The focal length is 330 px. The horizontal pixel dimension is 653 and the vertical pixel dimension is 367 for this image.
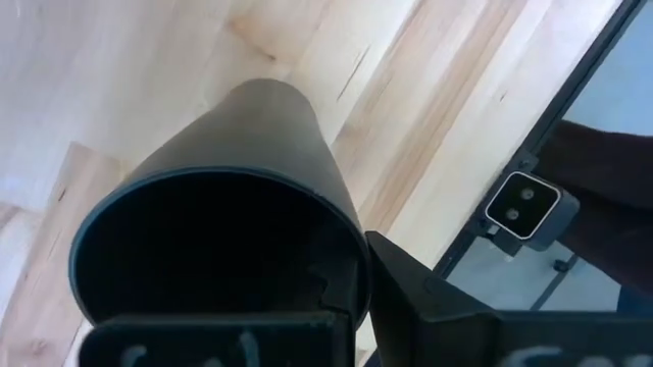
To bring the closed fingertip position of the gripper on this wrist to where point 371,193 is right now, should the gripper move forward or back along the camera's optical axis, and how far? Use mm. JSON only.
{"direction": "forward", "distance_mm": 134}

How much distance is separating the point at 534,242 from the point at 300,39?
208 mm

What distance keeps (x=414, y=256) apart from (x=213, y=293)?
0.197 metres

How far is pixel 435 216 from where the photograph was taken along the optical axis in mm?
267

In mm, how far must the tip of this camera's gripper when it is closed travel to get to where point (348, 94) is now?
127

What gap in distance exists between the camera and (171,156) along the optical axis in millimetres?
82

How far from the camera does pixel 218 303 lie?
11.6 cm

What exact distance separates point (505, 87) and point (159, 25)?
227 mm

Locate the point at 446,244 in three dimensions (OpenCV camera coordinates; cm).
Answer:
(10.0, 4.9, 28.2)

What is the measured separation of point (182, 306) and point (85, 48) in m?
0.145

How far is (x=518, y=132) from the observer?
0.845ft

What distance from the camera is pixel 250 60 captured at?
0.187 meters

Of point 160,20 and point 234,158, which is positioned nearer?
point 234,158

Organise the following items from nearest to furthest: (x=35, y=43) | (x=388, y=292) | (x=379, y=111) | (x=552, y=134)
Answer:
(x=388, y=292) → (x=35, y=43) → (x=379, y=111) → (x=552, y=134)

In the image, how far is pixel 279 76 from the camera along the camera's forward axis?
19.5cm

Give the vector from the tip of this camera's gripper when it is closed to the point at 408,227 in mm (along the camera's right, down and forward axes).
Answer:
(53, 14, 155)

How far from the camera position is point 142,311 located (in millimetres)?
95

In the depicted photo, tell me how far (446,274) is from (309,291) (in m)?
0.263

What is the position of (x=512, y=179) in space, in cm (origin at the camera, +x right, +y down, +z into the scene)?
(14.1, -0.6, 25.3)

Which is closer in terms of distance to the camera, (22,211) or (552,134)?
(22,211)

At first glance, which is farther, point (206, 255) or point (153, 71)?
point (153, 71)

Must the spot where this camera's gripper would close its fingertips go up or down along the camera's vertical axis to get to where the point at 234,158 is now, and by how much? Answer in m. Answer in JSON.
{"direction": "up", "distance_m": 0.026}

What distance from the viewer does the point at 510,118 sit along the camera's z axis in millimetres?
250

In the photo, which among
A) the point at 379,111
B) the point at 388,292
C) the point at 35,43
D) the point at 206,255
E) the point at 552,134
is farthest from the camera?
the point at 552,134

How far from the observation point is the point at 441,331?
4.8 centimetres

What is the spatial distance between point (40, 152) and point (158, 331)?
20.2cm

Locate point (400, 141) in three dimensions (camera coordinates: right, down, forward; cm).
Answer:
(5.0, -3.2, 23.3)
